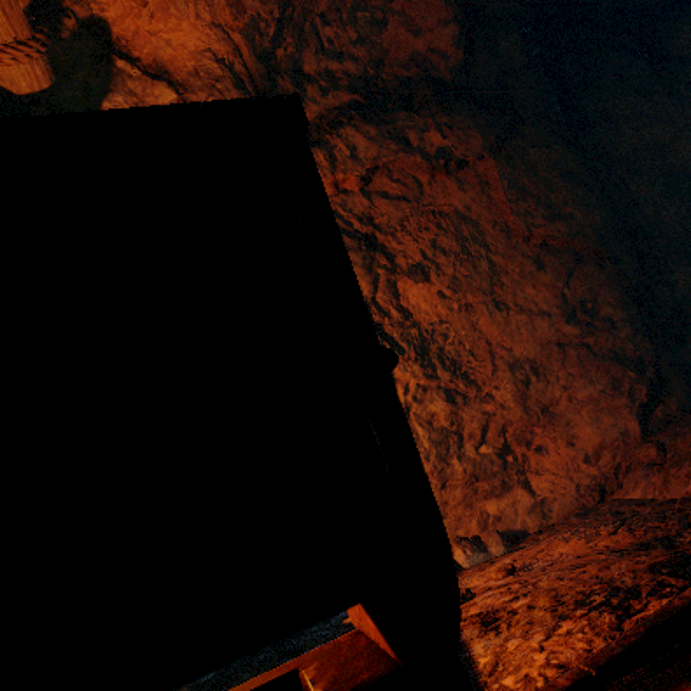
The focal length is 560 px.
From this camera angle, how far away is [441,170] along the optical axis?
4714mm

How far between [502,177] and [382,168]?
3.52 ft

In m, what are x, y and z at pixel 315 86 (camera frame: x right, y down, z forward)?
(-0.20, -2.11, 4.63)

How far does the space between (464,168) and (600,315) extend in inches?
67.5

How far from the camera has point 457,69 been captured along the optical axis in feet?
15.9

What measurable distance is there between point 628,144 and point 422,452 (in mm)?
3813

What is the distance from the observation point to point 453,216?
466 cm

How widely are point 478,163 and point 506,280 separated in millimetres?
1057

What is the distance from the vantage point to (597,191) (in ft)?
16.5

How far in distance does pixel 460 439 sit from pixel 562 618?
2.35m

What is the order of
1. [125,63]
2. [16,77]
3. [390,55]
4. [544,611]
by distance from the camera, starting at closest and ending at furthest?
1. [544,611]
2. [16,77]
3. [125,63]
4. [390,55]

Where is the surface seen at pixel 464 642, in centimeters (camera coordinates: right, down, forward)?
(49, 119, 219)

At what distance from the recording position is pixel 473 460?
14.0 ft

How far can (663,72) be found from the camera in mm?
5693

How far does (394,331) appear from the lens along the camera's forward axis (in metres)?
4.48

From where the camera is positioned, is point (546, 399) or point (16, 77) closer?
point (16, 77)

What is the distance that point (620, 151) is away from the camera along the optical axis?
5327mm

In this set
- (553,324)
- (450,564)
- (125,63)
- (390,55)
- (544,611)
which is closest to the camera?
(450,564)

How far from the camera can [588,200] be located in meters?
4.87

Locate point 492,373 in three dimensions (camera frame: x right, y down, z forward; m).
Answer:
(1.23, 0.23, 4.48)

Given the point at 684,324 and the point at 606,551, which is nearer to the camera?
the point at 606,551

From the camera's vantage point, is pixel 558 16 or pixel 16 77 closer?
pixel 16 77

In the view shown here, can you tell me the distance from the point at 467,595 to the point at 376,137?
3613 millimetres
